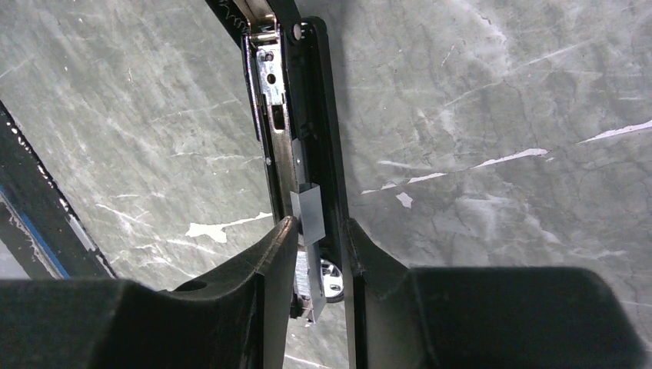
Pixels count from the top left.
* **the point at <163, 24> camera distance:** 17.0 cm.
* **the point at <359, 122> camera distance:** 15.6 cm.
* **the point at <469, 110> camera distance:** 13.8 cm.
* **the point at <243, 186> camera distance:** 19.5 cm.
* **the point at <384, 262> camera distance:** 9.0 cm.
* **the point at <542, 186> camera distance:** 14.1 cm.
